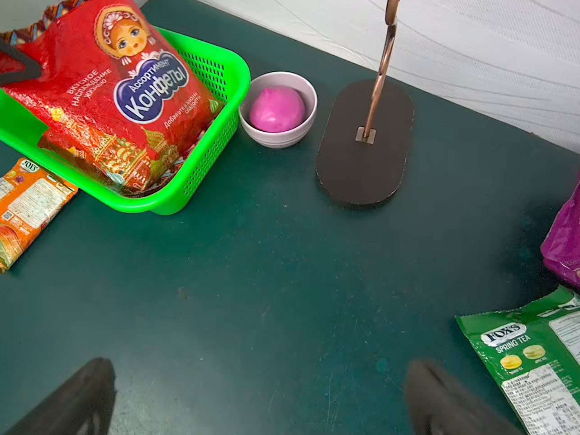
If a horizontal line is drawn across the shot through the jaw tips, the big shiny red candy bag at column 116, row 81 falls above it.
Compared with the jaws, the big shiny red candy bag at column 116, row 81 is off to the left.
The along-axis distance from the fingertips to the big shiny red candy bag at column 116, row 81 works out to 0.366 meters.
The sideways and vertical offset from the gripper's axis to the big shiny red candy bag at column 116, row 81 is 0.185 meters left and 0.045 meters up.
